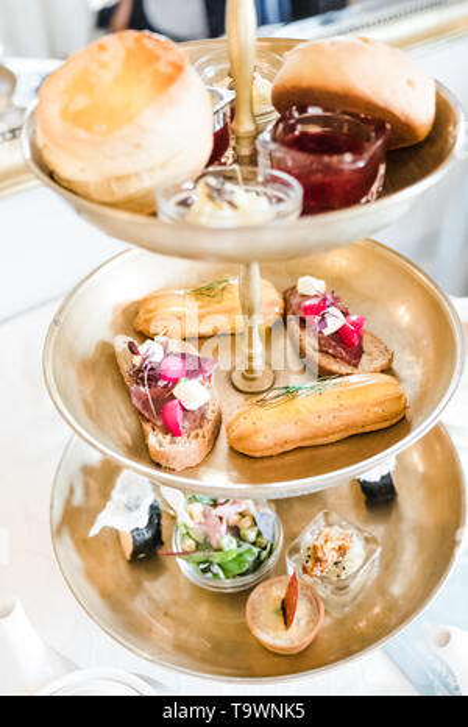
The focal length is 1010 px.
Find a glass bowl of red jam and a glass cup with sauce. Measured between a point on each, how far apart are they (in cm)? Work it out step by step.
Glass bowl of red jam: pixel (328, 156), depth ≈ 41.6 cm
Glass cup with sauce: pixel (231, 198), depth ≈ 40.6 cm
Gap in the image plane ≈ 4.4 cm
Depth gap = 41.6 - 40.6 = 1.0 cm
Straight-line distance = √(gap in the image plane² + depth gap²) = √(4.4² + 1.0²) = 4.5 cm
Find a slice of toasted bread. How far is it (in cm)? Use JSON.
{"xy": [167, 442], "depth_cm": 49.5}
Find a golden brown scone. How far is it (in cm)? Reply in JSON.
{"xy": [125, 120], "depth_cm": 39.6}
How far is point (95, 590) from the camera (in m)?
0.570
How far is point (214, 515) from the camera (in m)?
0.587
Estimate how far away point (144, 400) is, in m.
0.520
